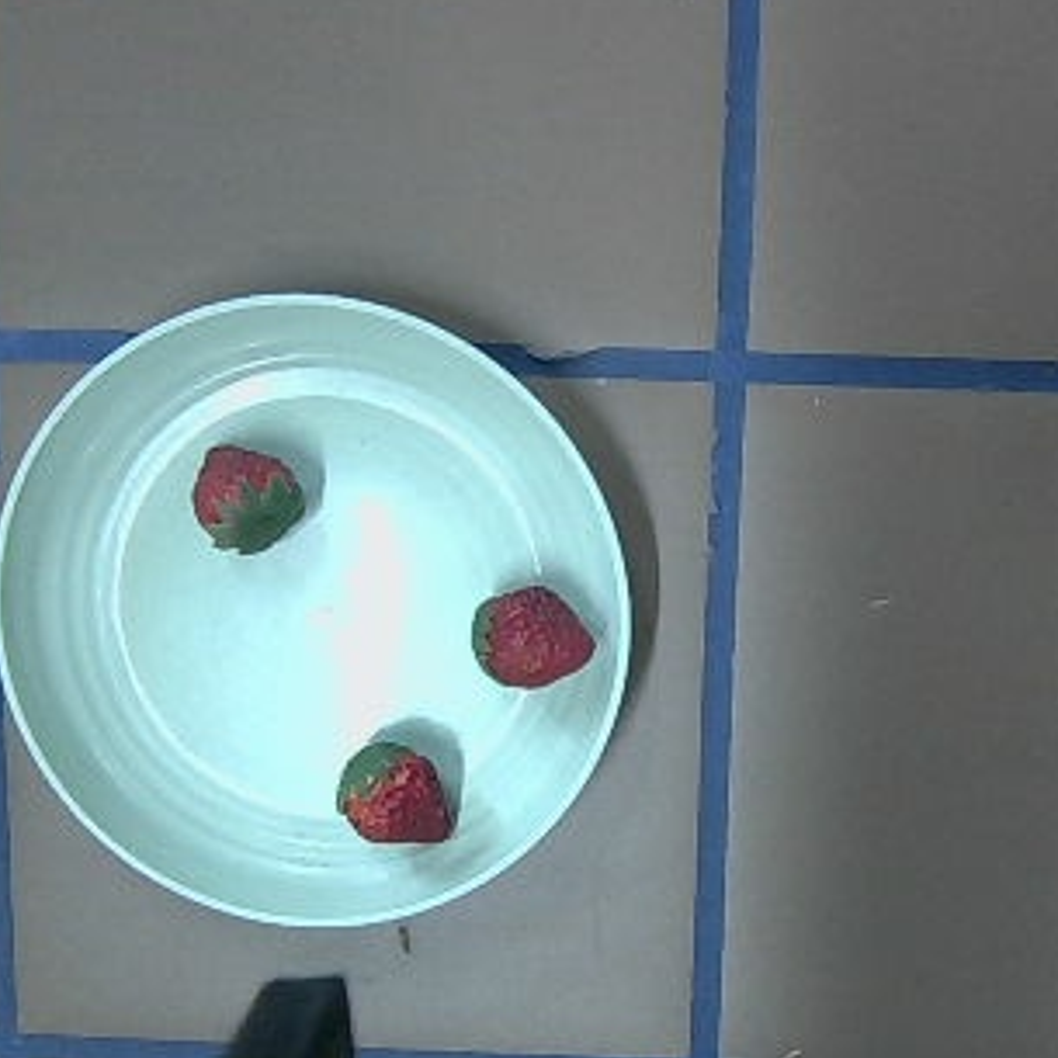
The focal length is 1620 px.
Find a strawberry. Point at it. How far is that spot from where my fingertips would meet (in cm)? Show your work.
Where the fingertips would meet: at (837, 1005), depth ≈ 15.9 cm
Strawberry: at (251, 504), depth ≈ 48.4 cm
Forward = object depth - fingertip depth = 48.4 - 15.9 = 32.5 cm
Right of the fingertips ≈ -15.2 cm
Down from the fingertips ≈ -7.1 cm
Straight-line distance = sqrt(forward^2 + right^2 + down^2) = sqrt(32.5^2 + (-15.2)^2 + (-7.1)^2) = 36.6 cm
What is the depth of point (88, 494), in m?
0.504
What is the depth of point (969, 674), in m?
0.520
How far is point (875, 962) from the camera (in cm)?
53.7
